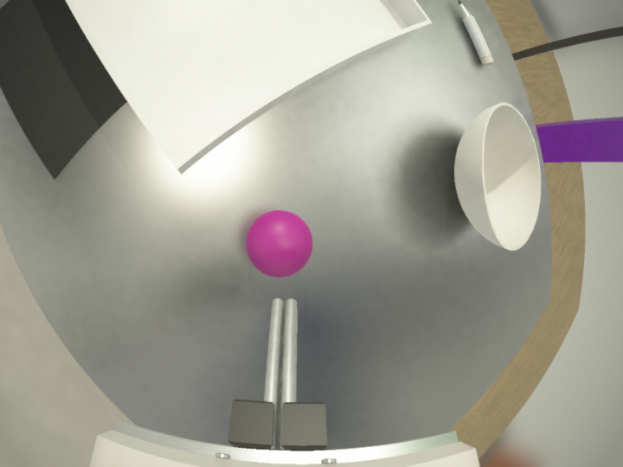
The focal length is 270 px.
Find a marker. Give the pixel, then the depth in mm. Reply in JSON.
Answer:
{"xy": [476, 36], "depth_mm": 257}

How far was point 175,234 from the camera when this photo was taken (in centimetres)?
17.1

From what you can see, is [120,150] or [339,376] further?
[339,376]

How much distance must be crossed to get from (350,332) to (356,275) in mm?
54

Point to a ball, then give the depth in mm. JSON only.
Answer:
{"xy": [279, 243], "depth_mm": 155}

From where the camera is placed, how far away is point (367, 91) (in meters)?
0.215

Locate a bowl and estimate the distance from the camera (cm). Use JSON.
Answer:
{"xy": [502, 176], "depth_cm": 28.5}

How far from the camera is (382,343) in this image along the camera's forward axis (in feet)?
0.826

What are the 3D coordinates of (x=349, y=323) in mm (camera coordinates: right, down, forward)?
(34, 80, 233)

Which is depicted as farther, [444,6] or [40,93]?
[444,6]

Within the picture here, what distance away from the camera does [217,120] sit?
0.557ft

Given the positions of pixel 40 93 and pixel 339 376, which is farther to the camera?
pixel 339 376

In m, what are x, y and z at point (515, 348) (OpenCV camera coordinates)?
(0.412, 0.234, 0.408)

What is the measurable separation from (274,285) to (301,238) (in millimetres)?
59

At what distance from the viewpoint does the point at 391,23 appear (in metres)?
0.214

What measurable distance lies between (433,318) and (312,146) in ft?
0.743

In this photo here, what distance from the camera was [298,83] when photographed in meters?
0.160

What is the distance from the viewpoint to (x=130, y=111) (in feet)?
0.482

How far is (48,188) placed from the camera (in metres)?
0.128

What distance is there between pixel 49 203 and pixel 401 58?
1.090 ft
